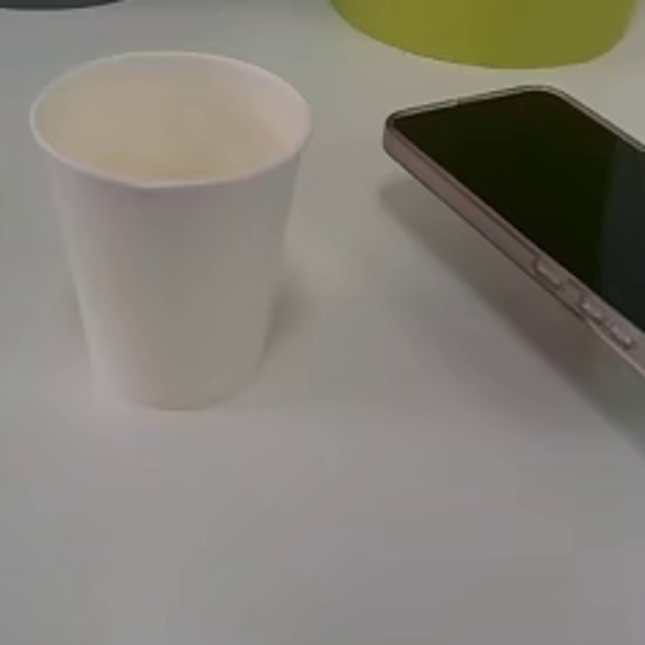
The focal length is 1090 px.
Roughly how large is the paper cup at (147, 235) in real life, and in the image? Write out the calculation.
Actual span ≈ 9.9 cm
Endpoints: (115, 395), (184, 54)
Span in pixels = √((184 − 115)² + (395 − 54)²) = 348 px
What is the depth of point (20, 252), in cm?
36.5
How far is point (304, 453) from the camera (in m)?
0.300
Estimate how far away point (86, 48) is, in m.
0.496
